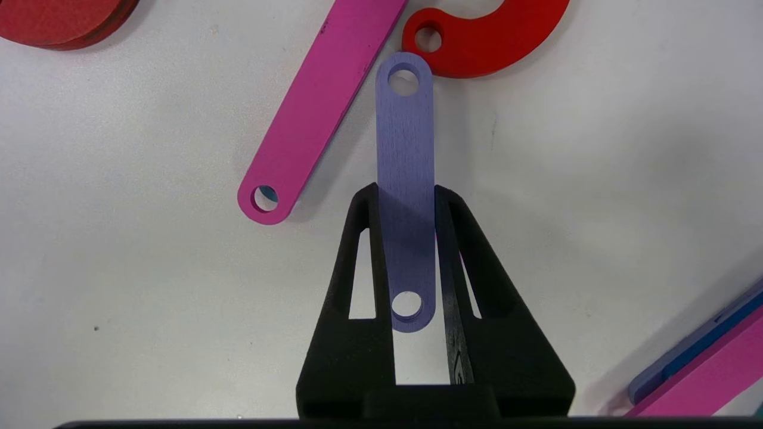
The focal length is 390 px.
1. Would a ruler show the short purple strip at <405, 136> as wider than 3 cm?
No.
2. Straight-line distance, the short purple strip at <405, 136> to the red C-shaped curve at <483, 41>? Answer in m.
About 0.047 m, straight-line.
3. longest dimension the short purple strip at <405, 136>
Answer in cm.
About 8.8 cm.
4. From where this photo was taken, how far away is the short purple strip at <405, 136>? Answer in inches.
Maybe 4.6 in.
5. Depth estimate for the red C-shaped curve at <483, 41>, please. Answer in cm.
That's 13.0 cm.
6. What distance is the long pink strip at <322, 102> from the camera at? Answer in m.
Estimated at 0.132 m.
